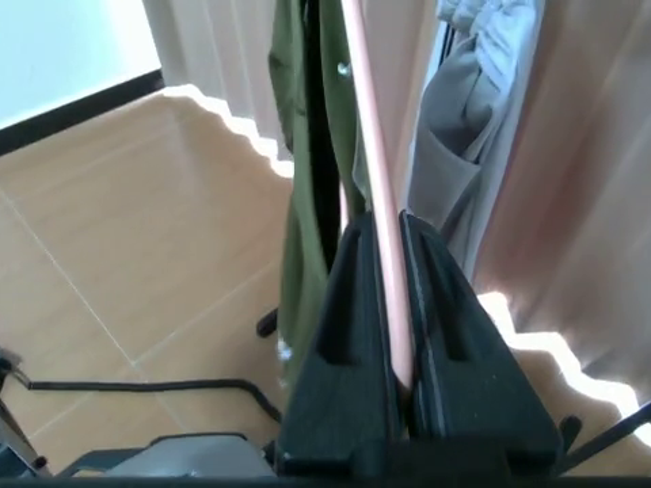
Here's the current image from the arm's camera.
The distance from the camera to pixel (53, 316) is 1.27 metres.
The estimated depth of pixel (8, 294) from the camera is 1.32 metres.
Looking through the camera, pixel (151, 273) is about 1.36 metres away.
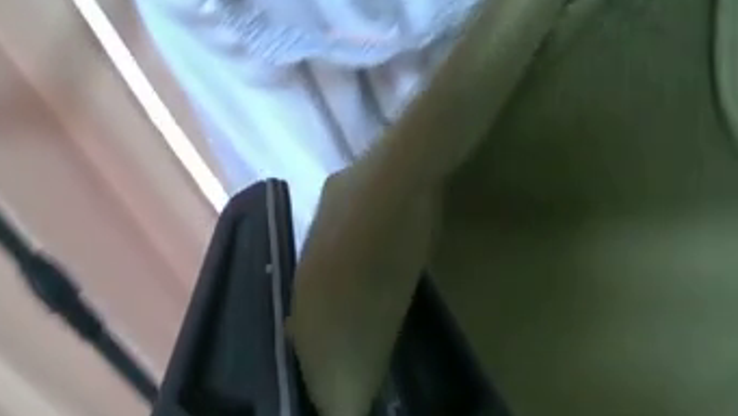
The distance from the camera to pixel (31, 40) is 0.73 metres.
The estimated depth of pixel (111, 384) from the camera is 1.06 metres.
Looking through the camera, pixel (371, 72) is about 0.45 metres away.
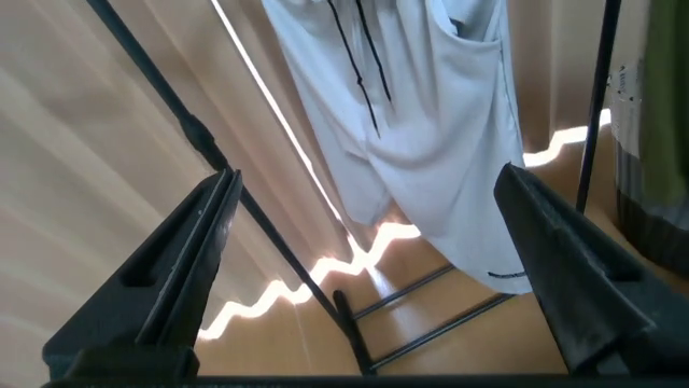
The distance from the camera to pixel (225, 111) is 0.87 metres.
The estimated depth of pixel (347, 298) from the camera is 1.27 metres.
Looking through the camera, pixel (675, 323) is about 0.08 metres away.
